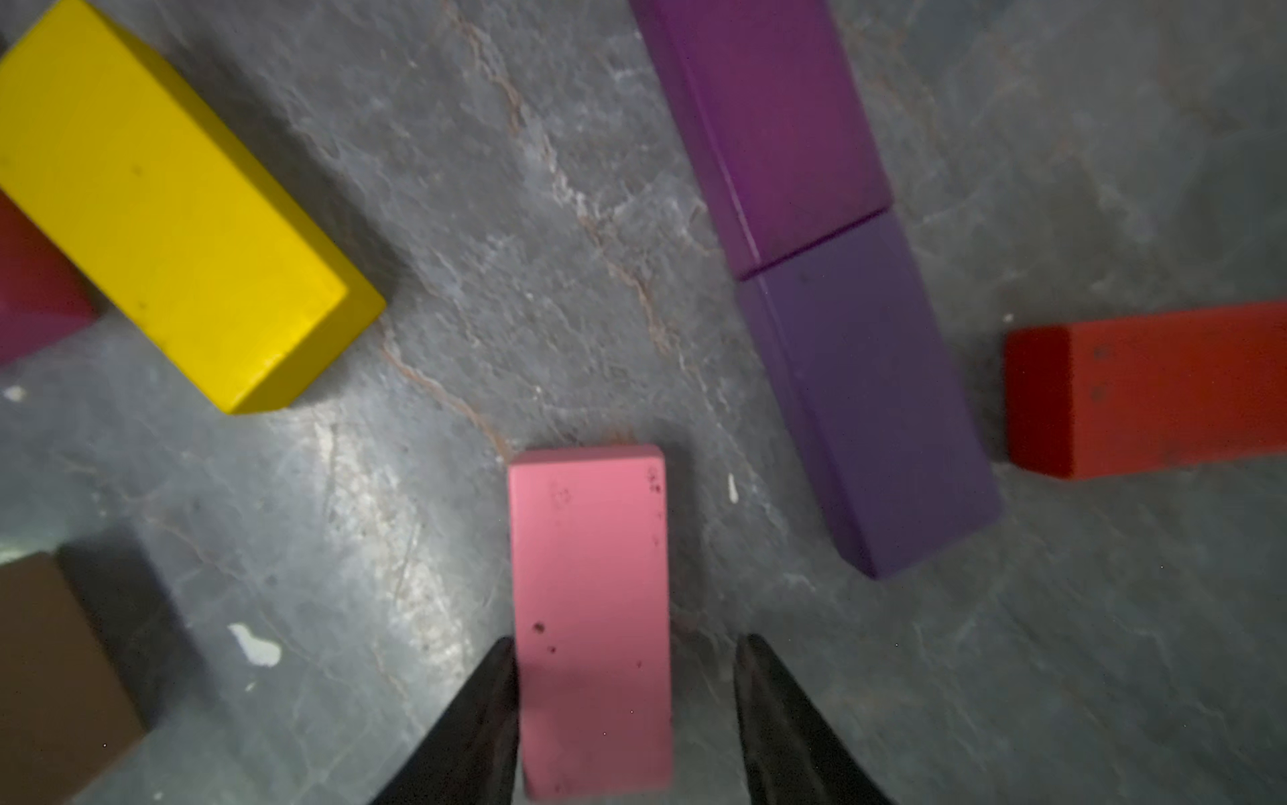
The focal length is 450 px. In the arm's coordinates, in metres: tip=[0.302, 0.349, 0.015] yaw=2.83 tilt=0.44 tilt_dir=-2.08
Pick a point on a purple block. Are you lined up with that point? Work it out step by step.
Purple block: at (748, 60)
Going straight down, the gripper lands at: (633, 658)
Gap right in the picture ≈ 0.018 m
Gap up in the picture ≈ 0.108 m
Picture right, in the arm's axes = (cos(yaw), sin(yaw)) = (cos(2.83), sin(2.83)) = (-0.952, 0.307)
Picture up, in the arm's axes = (-sin(yaw), cos(yaw)) = (-0.307, -0.952)
Move = gap right · picture right + gap up · picture up = 0.018 · (-0.952, 0.307) + 0.108 · (-0.307, -0.952) = (-0.050, -0.097) m
Goal = tip + move = (0.302, 0.349) + (-0.050, -0.097) = (0.252, 0.252) m
Distance to move = √((-0.050)² + (-0.097)²) = 0.109 m
Lined up (within 0.02 m)? 0.109 ≥ 0.02, so no
